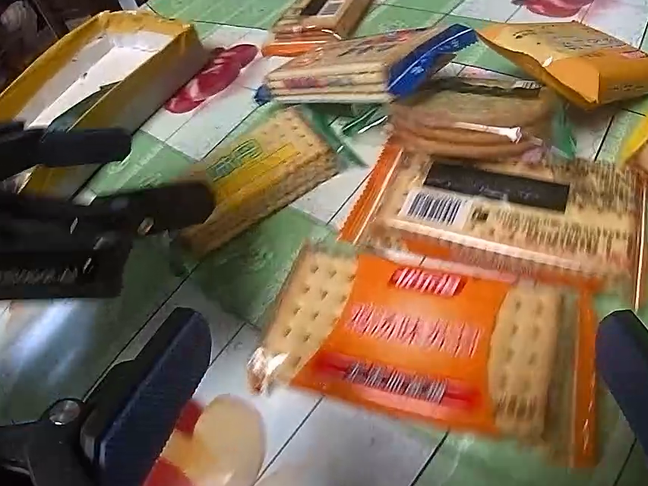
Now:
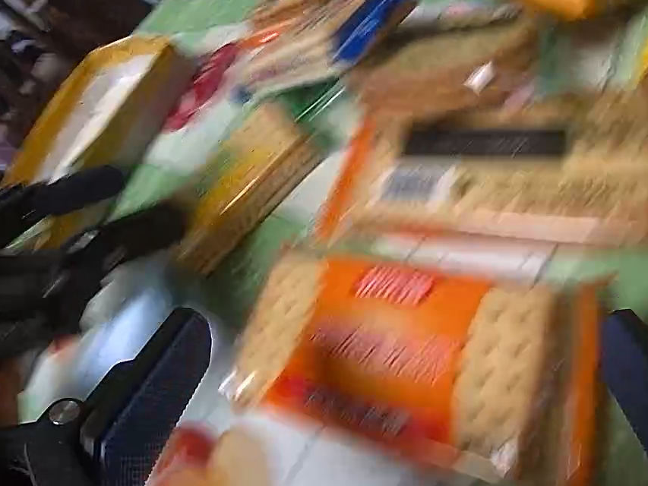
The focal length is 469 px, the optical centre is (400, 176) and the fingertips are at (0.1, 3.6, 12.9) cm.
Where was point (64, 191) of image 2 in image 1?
[79, 145]
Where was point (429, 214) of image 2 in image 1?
[450, 232]
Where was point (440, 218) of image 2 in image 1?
[462, 235]
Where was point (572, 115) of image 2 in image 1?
[575, 176]
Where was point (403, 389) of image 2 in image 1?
[443, 361]
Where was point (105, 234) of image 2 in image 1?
[142, 200]
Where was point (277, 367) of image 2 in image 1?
[314, 343]
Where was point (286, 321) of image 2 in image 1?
[321, 304]
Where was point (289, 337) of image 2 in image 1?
[326, 318]
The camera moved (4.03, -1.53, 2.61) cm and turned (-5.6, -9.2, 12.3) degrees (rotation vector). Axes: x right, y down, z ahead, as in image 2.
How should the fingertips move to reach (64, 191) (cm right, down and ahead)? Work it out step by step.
Match in image 1: (79, 145)
Lens distortion: too large to triangulate
Depth by eye ≈ 20.0 cm
Right of the camera ≈ -17.6 cm
Down from the camera ≈ 0.8 cm
From the fingertips = (right, down, depth) - fingertips = (-17.6, 0.8, 20.0) - (0.1, 3.6, 12.9) = (-17.7, -2.8, 7.1) cm
If I closed now, would that point be between the fingertips? no
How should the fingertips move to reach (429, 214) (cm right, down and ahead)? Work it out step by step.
Match in image 1: (450, 232)
Lens distortion: small
With the camera's turn undone = (450, 232) rotated by (5.6, 9.2, -12.3) degrees = (533, 167)
Parallax in x = 533 - 429 = 104 px
Pixels from centre = 533 - 400 = 133 px
Depth = (focal length × move right - pixels from centre × move ahead) / parallax = (469 × 4.03 - 133 × 2.61) / 104 = (1890.07 - 347.13) / 104 = 1542.94 / 104 = 14.8 cm
Right of the camera = (x - centre x) × depth / focal length = (429 - 400) × 14.8 / 469 = 0.9 cm
Down from the camera = (y - centre y) × depth / focal length = (214 - 176) × 14.8 / 469 = 1.2 cm
From the fingertips = (right, down, depth) - fingertips = (0.9, 1.2, 14.8) - (0.1, 3.6, 12.9) = (0.8, -2.4, 1.9) cm
If I closed now, would that point be between the fingertips? no
